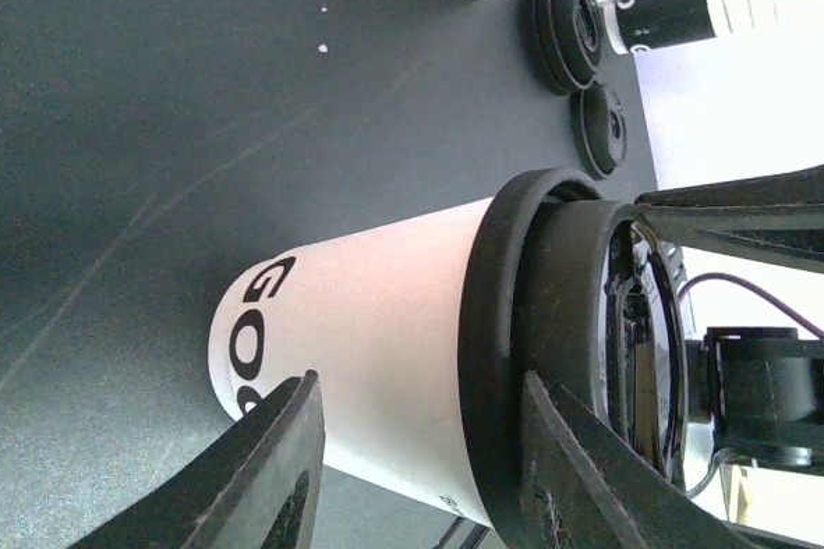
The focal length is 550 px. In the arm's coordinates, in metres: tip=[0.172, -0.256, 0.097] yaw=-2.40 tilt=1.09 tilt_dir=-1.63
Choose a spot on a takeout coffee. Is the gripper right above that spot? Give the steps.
Takeout coffee: pixel (375, 354)
Where the gripper would land: (422, 406)
Error right in the picture ≈ 0.007 m (measured in the arm's xy plane; from this camera angle, the point appears left of the landing spot)
Error up in the picture ≈ 0.008 m
Picture right, in the arm's axes = (cos(yaw), sin(yaw)) = (cos(-2.40), sin(-2.40)) = (-0.737, -0.675)
Picture up, in the arm's axes = (-sin(yaw), cos(yaw)) = (0.675, -0.737)
Move = error right × picture right + error up × picture up = 0.007 × (-0.737, -0.675) + 0.008 × (0.675, -0.737) = (0.000, -0.011) m
New position = tip + move = (0.172, -0.256) + (0.000, -0.011) = (0.172, -0.267) m
Distance to move = √(0.000² + (-0.011)²) = 0.011 m
Lined up (within 0.02 m)? 0.011 < 0.02, so yes
